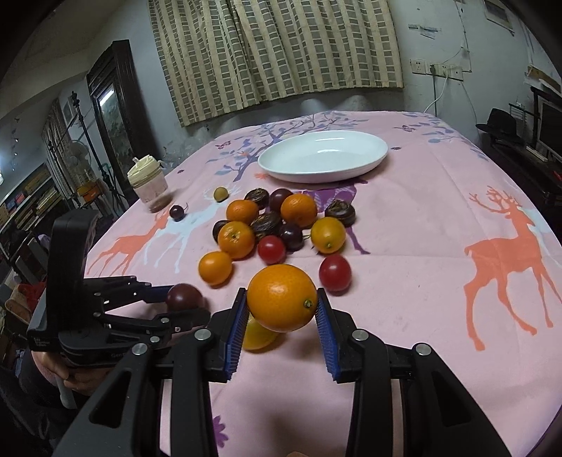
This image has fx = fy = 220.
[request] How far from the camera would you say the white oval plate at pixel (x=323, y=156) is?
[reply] about 16.8 in
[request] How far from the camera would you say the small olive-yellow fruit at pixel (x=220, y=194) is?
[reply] about 15.1 in
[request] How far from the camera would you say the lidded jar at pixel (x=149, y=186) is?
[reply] about 16.0 in
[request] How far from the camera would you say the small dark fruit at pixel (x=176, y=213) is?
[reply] about 14.4 in
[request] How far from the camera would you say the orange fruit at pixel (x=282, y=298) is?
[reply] about 4.1 in
